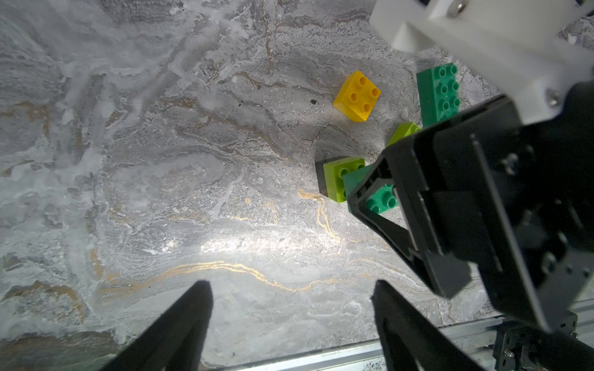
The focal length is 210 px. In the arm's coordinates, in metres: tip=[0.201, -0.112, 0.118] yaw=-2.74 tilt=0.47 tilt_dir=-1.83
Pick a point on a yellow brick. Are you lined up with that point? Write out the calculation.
Yellow brick: pixel (357, 95)
Spot straight below the gripper: (258, 221)
Gap right in the image: about 0.090 m
Gap up in the image: about 0.109 m
Image right, in the arm's axes = (cos(yaw), sin(yaw)) = (cos(-2.74), sin(-2.74)) = (-0.920, -0.391)
Image up, in the arm's axes = (-sin(yaw), cos(yaw)) = (0.391, -0.920)
Move = gap right * image right + gap up * image up = 0.090 * (-0.920, -0.391) + 0.109 * (0.391, -0.920) = (-0.040, -0.135) m
Target = tip + move = (0.201, -0.112) + (-0.040, -0.135) = (0.161, -0.247) m
Length of the move = sqrt((-0.040)^2 + (-0.135)^2) = 0.141 m
Lined up (within 0.02 m)? 0.141 >= 0.02, so no
